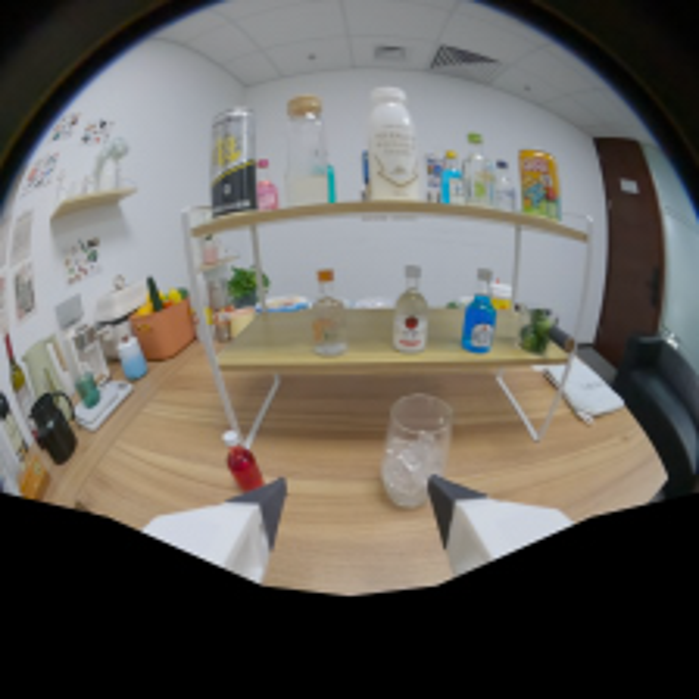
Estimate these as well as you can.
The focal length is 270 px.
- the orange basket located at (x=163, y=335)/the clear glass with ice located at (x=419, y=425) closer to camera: clear glass with ice
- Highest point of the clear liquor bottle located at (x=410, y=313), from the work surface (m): 0.226
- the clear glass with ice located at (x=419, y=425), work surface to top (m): 0.135
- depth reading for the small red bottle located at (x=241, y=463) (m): 0.292
